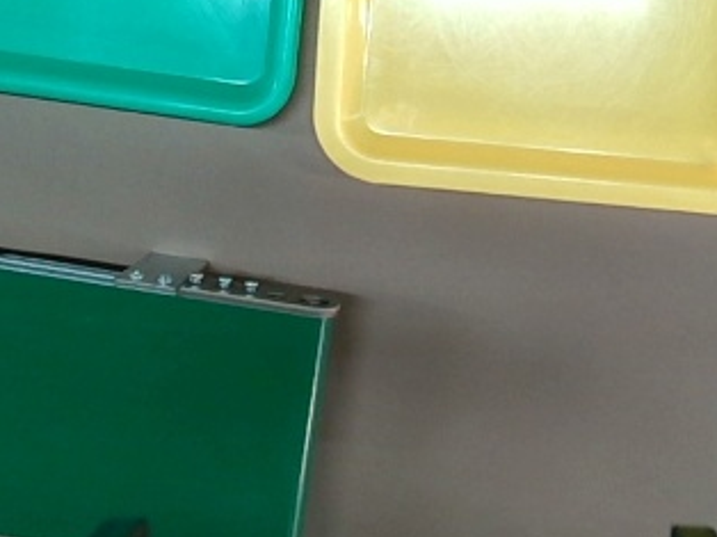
As far as I can tell, point [706, 113] is 0.486 m from the camera.
As the crow flies, point [181, 145] to point [10, 531] is 0.229 m.
The camera's distance to point [665, 277] comes out to 0.508 m.
A string stretched from point [307, 522] to point [706, 113] would measure 0.348 m.
